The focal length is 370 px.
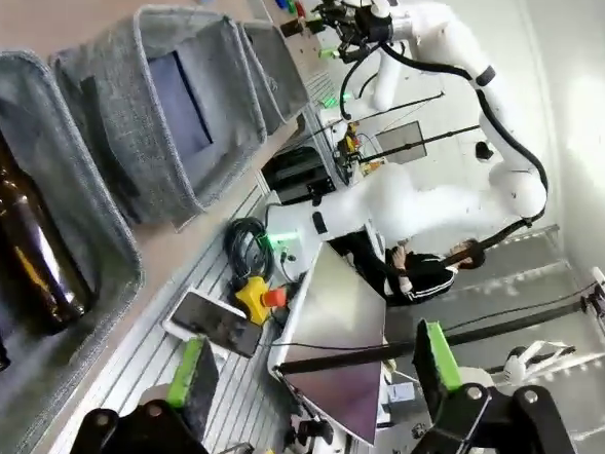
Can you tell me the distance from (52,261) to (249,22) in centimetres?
64.1

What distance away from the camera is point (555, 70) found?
2.396 metres

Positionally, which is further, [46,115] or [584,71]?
[584,71]

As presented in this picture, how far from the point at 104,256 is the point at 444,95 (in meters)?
3.061

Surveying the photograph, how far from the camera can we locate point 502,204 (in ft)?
2.614

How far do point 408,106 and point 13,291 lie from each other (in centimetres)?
311.0

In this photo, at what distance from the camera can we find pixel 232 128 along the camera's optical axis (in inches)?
22.98

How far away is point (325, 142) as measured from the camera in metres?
1.895

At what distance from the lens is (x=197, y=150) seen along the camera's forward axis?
52.0 cm

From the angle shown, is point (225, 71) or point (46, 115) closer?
point (46, 115)

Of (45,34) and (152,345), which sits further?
(152,345)

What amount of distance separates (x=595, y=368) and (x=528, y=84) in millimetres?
2507

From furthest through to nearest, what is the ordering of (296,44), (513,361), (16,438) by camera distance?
(296,44) > (513,361) > (16,438)

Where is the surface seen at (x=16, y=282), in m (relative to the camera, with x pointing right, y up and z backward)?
(-0.223, -0.041, -0.226)

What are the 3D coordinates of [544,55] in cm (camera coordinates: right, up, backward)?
(208.5, 149.5, -247.9)

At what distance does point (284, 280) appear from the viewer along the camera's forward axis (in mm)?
979

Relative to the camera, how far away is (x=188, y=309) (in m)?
0.593

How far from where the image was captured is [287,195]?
2246 millimetres

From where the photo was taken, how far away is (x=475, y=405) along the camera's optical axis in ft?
0.272

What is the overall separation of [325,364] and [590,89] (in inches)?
107.28

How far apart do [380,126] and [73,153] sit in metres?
2.916

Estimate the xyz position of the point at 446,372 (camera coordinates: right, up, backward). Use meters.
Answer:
(0.044, -0.044, -0.101)

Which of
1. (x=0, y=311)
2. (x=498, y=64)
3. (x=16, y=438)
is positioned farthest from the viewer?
(x=498, y=64)
